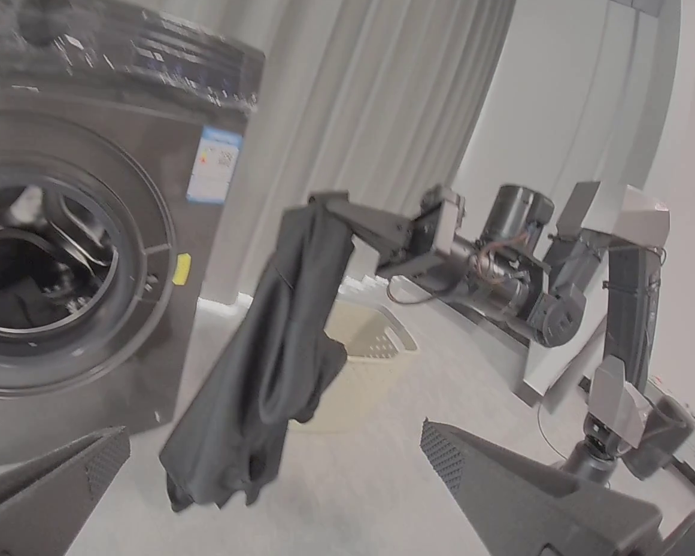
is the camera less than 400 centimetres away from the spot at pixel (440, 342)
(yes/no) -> Yes.
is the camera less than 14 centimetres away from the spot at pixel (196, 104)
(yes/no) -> No.
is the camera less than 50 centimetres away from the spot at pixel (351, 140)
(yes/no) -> No.
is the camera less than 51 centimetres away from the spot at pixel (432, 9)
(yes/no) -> No.
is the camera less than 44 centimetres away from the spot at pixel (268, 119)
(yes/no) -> No.
